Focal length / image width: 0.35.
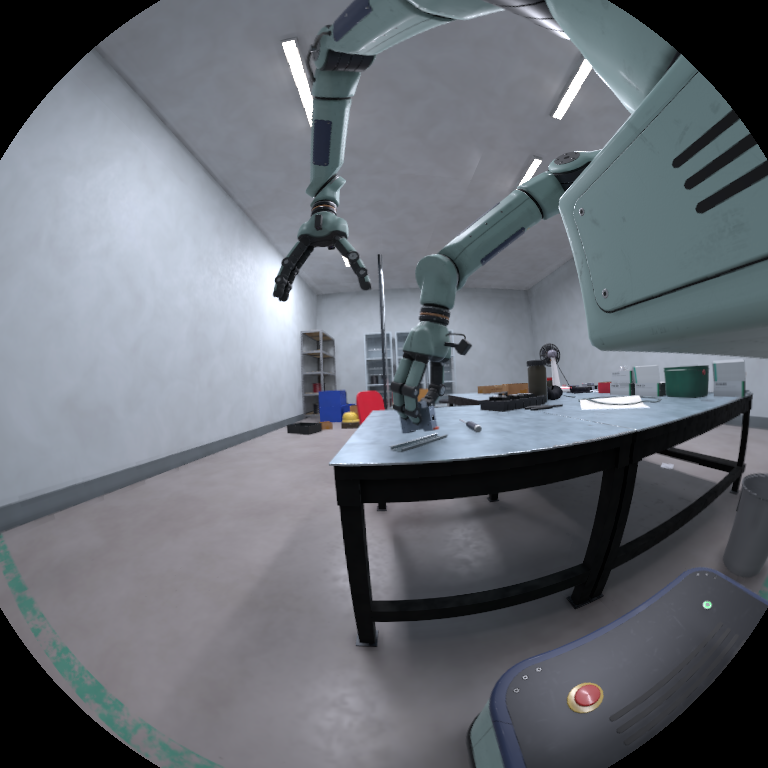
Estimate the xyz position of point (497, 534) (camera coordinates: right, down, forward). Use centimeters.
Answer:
(45.6, 60.4, 89.2)

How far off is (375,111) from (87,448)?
3.321 metres

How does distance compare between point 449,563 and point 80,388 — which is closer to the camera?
point 449,563

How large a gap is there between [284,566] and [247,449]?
2.117 meters

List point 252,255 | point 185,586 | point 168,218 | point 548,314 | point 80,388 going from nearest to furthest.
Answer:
point 185,586 → point 80,388 → point 168,218 → point 252,255 → point 548,314

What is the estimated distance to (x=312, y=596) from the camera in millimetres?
603

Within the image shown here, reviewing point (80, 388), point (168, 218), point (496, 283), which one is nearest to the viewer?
point (80, 388)

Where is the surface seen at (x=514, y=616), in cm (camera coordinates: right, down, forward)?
(34.1, 60.8, 45.2)

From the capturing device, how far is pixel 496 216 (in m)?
0.388

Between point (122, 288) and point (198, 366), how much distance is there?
1117 millimetres

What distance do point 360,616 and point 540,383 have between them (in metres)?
1.150

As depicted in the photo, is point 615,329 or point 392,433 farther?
point 392,433

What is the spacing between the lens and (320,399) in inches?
183.21

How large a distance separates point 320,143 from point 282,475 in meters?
1.904

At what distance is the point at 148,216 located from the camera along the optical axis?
1234 millimetres

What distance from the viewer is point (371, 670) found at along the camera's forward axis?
341 mm

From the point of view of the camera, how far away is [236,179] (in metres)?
2.062

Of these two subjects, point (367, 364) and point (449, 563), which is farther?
point (367, 364)

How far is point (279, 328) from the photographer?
417.9cm

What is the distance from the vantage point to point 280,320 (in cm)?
421.6

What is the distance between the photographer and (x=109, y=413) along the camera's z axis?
109.2cm

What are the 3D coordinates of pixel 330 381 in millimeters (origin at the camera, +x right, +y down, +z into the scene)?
(-1300, -61, 6419)

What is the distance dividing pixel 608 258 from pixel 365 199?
3.638 m
